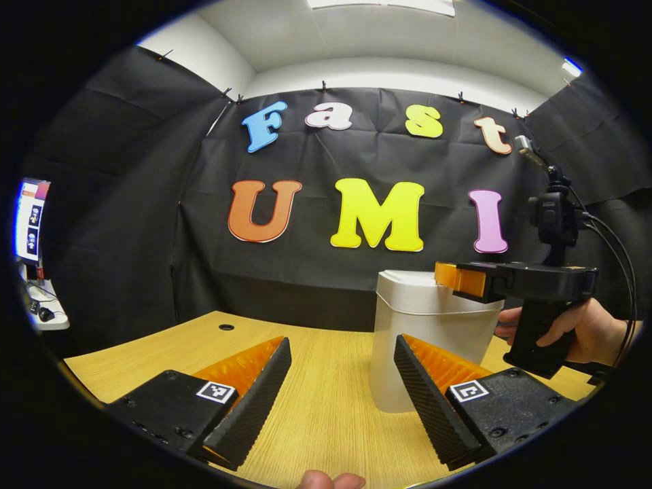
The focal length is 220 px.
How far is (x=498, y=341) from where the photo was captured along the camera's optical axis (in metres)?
0.483

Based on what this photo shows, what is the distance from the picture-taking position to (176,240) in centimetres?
75.3

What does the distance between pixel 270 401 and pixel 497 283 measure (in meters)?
0.198

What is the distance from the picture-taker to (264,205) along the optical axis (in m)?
0.819

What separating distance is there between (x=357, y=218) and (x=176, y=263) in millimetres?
761

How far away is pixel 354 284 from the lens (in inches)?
28.79

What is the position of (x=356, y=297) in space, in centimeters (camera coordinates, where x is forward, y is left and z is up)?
(69.9, -10.1, -20.0)

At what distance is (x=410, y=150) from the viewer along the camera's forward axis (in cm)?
80.2

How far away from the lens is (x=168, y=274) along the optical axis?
702 mm

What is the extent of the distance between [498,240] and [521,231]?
13.6 centimetres

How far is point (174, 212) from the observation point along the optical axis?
0.751m

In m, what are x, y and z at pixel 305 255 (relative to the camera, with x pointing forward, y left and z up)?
(0.766, 0.072, -0.045)

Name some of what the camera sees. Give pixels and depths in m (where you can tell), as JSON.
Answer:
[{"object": "monitor", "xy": [30, 221]}, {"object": "white desktop bin", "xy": [430, 339]}, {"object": "wooden desk", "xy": [321, 407], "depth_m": 0.277}]

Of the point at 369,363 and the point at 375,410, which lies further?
the point at 369,363

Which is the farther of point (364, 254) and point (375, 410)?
point (364, 254)

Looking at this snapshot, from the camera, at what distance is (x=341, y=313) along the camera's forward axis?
0.700 metres

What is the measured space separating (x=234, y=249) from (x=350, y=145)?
2.214ft

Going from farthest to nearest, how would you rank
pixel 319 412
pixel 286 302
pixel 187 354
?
pixel 286 302, pixel 187 354, pixel 319 412
